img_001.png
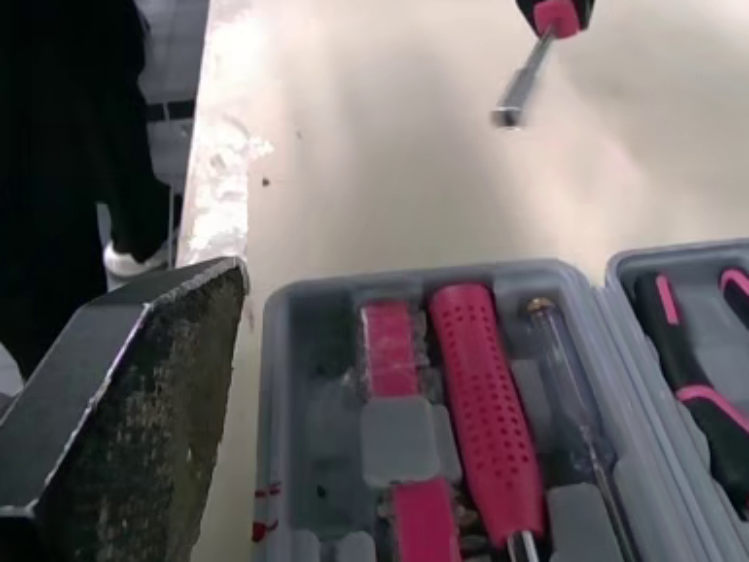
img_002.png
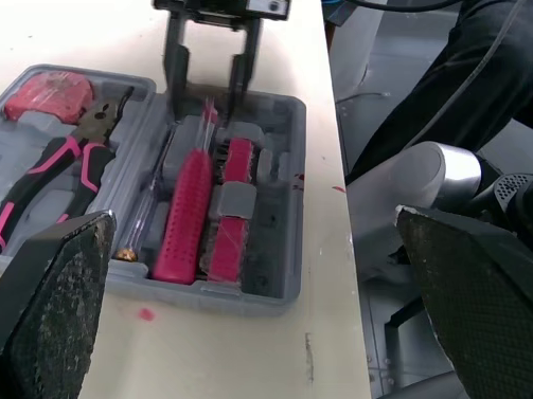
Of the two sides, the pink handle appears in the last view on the left.
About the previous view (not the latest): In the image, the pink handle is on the right.
